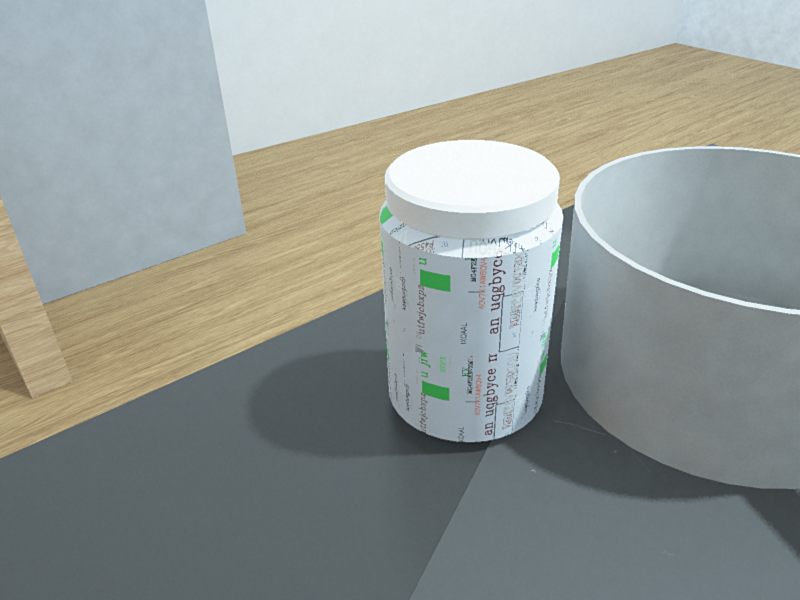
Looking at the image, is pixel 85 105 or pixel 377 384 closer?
pixel 377 384

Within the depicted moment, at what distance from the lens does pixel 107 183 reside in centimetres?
186.4

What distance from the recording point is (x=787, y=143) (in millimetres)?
2707

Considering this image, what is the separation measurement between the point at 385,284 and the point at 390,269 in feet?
0.048

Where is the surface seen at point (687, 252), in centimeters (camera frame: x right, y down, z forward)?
(17.8, -2.9, 42.1)

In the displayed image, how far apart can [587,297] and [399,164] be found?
4.26 inches

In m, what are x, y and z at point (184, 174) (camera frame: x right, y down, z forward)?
(-0.631, -0.367, 1.991)

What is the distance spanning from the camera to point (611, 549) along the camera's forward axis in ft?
0.917

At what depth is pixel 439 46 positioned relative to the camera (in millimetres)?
3133

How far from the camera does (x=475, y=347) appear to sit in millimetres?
293

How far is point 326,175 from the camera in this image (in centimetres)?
258.9

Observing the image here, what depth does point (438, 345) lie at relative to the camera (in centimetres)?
29.6

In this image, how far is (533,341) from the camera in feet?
0.998

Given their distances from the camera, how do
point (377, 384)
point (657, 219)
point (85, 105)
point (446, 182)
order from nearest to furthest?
1. point (446, 182)
2. point (377, 384)
3. point (657, 219)
4. point (85, 105)

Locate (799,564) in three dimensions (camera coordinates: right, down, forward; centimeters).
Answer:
(15.9, 10.5, 27.1)

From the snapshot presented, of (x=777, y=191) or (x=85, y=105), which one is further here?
(x=85, y=105)

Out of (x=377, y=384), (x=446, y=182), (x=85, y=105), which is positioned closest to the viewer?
(x=446, y=182)

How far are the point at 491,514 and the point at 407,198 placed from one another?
14.1 cm

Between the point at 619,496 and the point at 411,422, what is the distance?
10.1 centimetres

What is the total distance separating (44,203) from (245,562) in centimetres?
177.3

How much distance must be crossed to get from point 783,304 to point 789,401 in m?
0.160

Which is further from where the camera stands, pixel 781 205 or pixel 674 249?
pixel 674 249

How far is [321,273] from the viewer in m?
1.990
